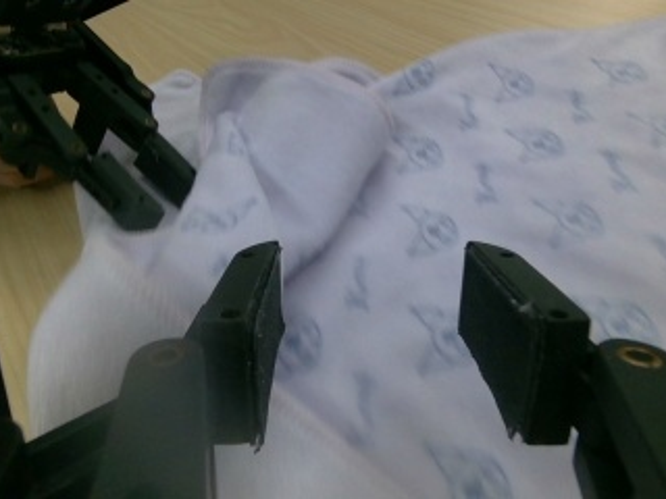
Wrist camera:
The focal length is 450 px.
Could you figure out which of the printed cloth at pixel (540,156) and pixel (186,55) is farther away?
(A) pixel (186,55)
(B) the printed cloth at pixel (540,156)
A
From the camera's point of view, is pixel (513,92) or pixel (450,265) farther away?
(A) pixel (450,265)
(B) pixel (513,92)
B
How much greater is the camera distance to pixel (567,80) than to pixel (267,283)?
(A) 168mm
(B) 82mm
A
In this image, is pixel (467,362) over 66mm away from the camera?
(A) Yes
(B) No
A
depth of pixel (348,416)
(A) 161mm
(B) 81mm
A
